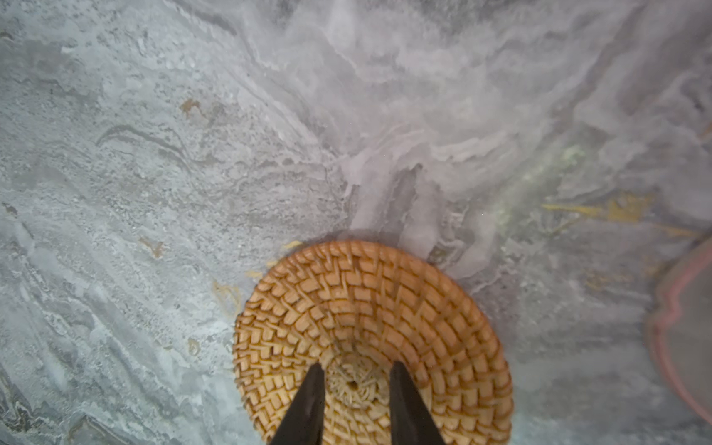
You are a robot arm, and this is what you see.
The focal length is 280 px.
Query: In this image, which is closer: the tan rattan coaster @ (428,321) or the spot at pixel (66,295)?
Result: the tan rattan coaster @ (428,321)
Query: is the spot at pixel (132,221) closer than 300 millimetres to the camera
Answer yes or no.
Result: yes
Query: From this vantage point, how far off is the spot at pixel (265,312) in millimeters?
Result: 111 millimetres
